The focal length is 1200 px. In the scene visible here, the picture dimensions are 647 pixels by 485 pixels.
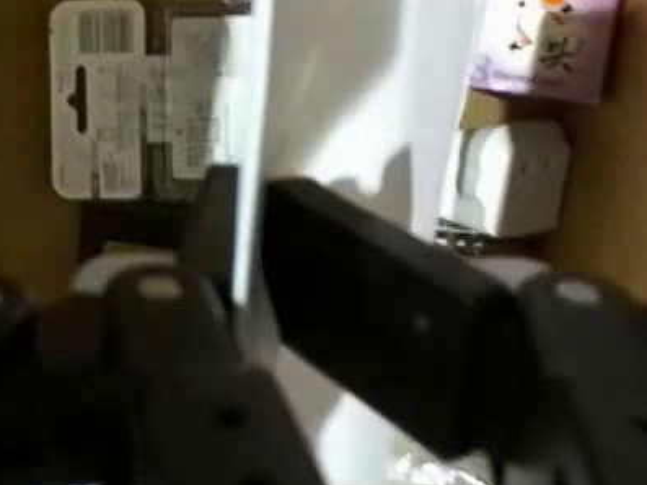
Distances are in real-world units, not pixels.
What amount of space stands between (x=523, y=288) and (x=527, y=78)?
0.42 meters

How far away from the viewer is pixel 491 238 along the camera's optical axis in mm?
571

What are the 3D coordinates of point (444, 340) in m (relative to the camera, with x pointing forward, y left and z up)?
(0.130, -0.012, -0.010)

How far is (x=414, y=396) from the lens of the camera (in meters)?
0.14

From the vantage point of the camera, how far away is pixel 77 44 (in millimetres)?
579

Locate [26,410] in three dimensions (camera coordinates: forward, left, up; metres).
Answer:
(0.114, 0.028, -0.017)

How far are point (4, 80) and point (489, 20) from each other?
0.786ft

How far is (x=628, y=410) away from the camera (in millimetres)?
108

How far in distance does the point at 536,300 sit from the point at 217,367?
3.5 cm

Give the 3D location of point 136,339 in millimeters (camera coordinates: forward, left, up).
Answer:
(117, 18, -10)

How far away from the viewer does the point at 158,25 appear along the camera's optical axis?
0.59 m

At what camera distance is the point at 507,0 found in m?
0.53

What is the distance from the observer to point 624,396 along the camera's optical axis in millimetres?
111

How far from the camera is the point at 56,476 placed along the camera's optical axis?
0.398 ft

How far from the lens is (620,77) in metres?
0.53
